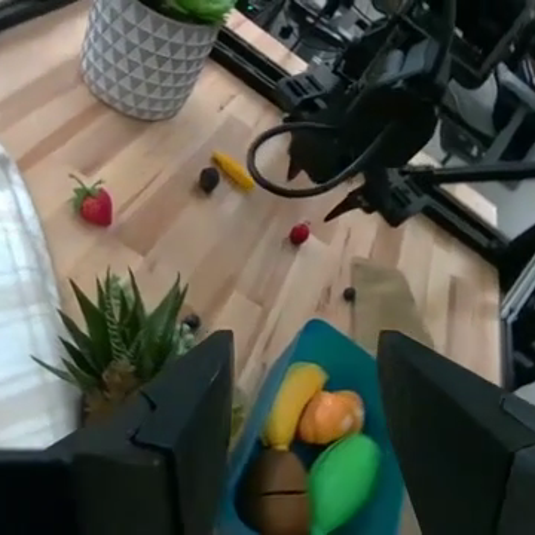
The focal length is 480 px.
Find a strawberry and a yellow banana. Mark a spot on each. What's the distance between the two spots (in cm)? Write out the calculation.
Strawberry: pixel (91, 198), depth ≈ 43.4 cm
Yellow banana: pixel (305, 378), depth ≈ 42.8 cm
Offset in the image plane ≈ 25.1 cm
Depth offset = 43.4 - 42.8 = 0.6 cm
Distance = √(offset in the image plane² + depth offset²) = √(25.1² + 0.6²) = 25.1 cm
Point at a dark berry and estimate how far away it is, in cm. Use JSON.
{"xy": [210, 177], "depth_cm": 54.6}
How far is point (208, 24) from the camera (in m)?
0.501
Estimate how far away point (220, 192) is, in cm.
56.4
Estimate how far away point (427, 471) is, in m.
0.081
